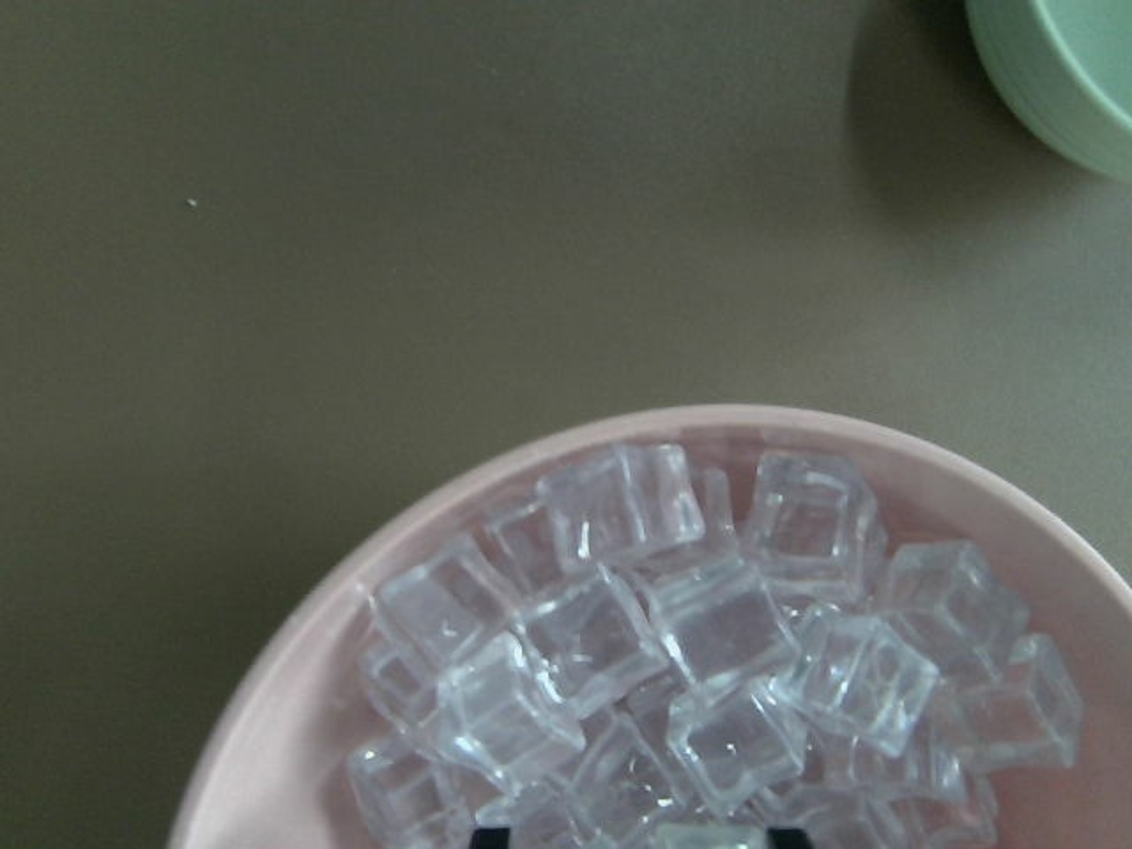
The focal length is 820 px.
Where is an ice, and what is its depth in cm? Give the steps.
Location: (591, 641)
Edges: (561, 591), (622, 694)
Size in pixels = √((622 − 561)² + (694 − 591)²) = 120 px
Physical size ≈ 2.8 cm
Depth = focal length × physical size / size in pixels = 820 × 2.8 / 120 = 19.1 cm
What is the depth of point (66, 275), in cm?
22.8
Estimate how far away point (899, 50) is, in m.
0.251
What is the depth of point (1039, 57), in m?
0.201
